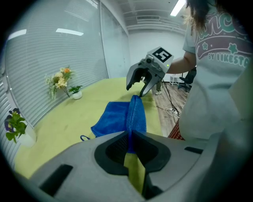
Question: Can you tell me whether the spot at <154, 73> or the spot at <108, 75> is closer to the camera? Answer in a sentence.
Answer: Between the spot at <154, 73> and the spot at <108, 75>, the one that comes first in depth is the spot at <154, 73>.

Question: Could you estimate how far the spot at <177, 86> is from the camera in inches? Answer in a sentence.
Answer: Looking through the camera, the spot at <177, 86> is about 87.8 inches away.

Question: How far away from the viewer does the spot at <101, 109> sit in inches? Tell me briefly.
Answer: The spot at <101, 109> sits 8.5 inches from the camera.

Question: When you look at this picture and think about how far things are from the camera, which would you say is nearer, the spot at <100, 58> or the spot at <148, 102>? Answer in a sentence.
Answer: Of the spot at <100, 58> and the spot at <148, 102>, the camera is closer to the spot at <148, 102>.

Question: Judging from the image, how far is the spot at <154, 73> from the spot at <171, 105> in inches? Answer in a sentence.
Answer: Measured in 3D, the distance from the spot at <154, 73> to the spot at <171, 105> is 60.4 inches.

